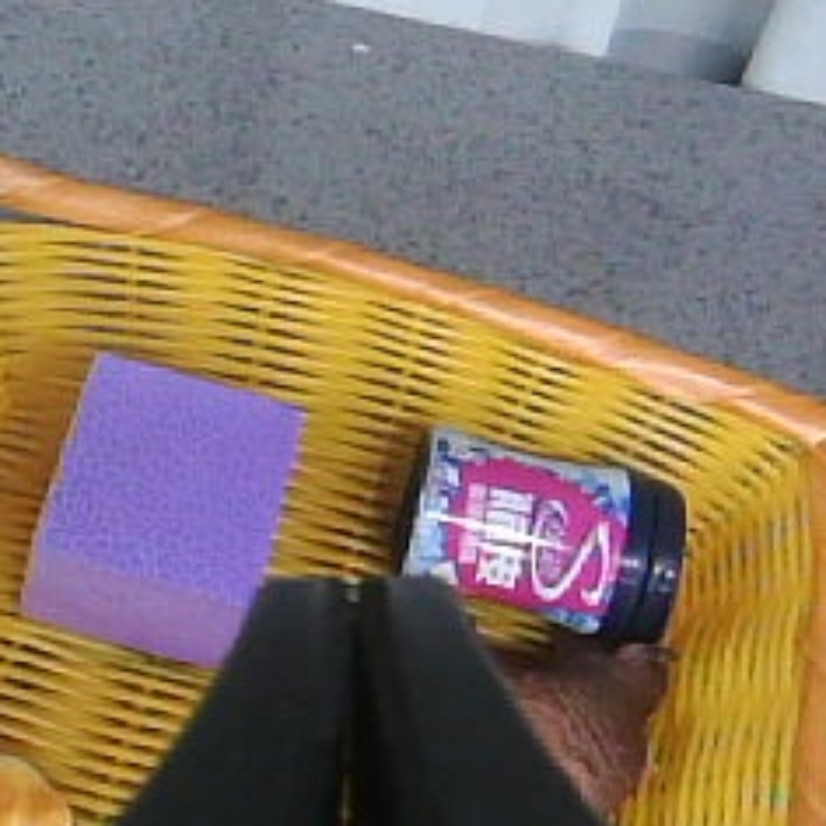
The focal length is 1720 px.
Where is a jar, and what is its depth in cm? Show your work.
Position in the image: (561, 537)
Edges: (408, 506), (682, 567)
Size in pixels = √((682 - 408)² + (567 - 506)²) = 281 px
Physical size ≈ 8.0 cm
Distance = focal length · physical size / size in pixels = 1720 · 8.0 / 281 = 49.0 cm
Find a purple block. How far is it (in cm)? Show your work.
Position in the image: (166, 502)
Edges: (125, 641), (200, 379)
Size in pixels = √((200 - 125)² + (641 - 379)²) = 273 px
Physical size ≈ 7.4 cm
Distance = focal length · physical size / size in pixels = 1720 · 7.4 / 273 = 46.6 cm
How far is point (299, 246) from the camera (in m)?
0.506
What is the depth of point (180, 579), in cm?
44.2
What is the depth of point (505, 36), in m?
0.660
